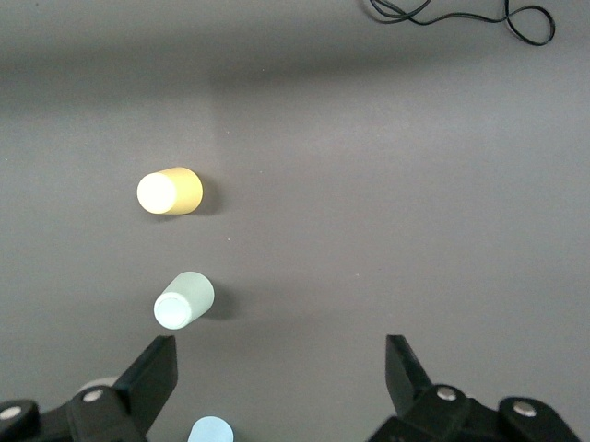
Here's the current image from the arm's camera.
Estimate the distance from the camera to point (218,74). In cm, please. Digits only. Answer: 55.1
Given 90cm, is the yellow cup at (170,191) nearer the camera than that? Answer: Yes
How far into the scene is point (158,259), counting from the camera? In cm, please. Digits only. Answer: 59.3
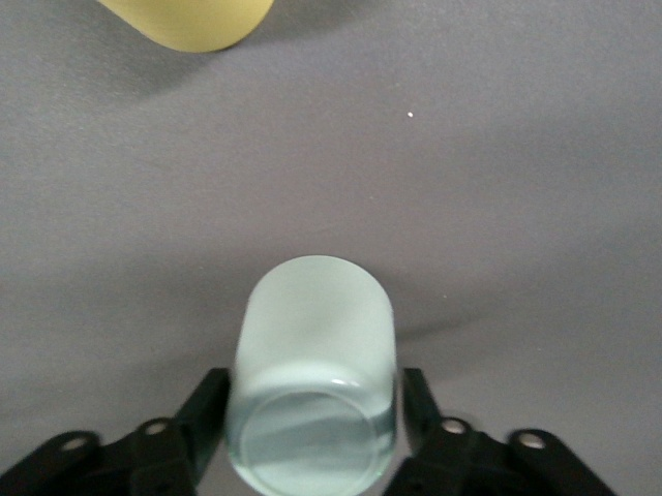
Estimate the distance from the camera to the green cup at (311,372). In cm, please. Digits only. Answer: 12.0
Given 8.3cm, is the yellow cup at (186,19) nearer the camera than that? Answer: No
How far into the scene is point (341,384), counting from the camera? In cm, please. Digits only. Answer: 11.9
